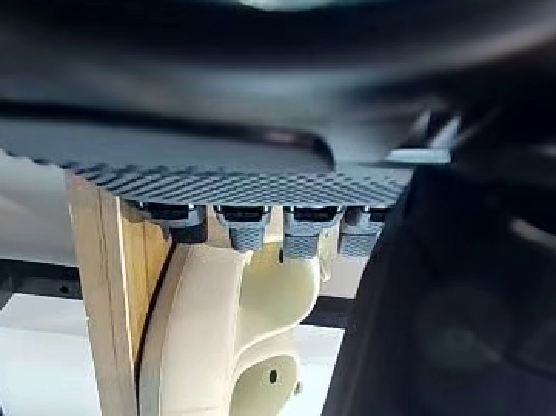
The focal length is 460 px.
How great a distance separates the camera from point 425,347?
1.96 inches

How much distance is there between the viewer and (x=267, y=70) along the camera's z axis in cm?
4.7

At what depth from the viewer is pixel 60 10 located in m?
0.044

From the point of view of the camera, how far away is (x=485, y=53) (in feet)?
0.146

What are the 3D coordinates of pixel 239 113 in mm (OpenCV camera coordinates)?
(-4, -10, 51)

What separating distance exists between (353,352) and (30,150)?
0.051 metres

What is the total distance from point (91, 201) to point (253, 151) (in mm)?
77

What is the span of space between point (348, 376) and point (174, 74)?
0.039 m

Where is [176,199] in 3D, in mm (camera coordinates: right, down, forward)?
(-19, -1, 88)

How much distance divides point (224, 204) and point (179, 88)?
4.2 centimetres

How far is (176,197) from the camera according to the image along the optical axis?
0.086 meters

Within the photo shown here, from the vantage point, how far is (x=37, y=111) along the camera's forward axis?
2.04 inches

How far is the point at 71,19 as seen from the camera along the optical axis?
0.144 feet

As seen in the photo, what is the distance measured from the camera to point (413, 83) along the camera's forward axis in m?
0.047

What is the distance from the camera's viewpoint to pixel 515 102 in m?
0.047

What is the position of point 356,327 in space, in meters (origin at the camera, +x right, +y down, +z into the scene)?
(0.011, 0.016, 0.061)
